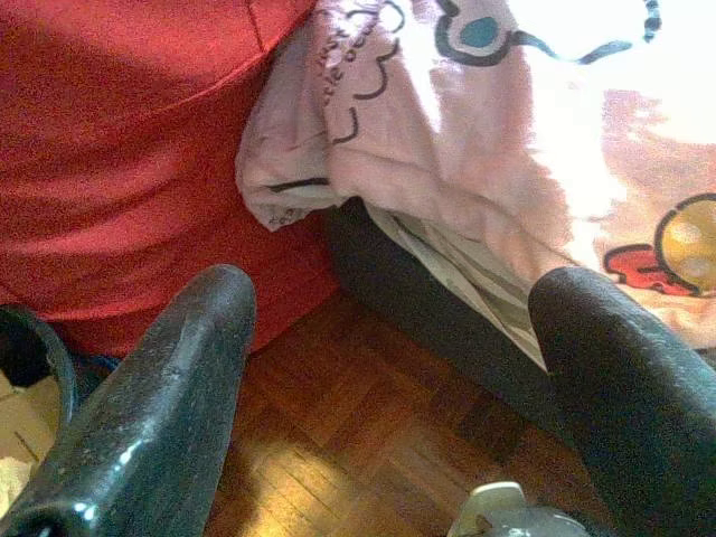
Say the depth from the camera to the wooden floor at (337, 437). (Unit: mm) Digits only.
594
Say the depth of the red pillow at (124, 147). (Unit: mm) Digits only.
330
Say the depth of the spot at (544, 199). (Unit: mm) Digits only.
262
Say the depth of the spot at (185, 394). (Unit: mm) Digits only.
63
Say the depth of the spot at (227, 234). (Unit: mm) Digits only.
500
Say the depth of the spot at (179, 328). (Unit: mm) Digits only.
72
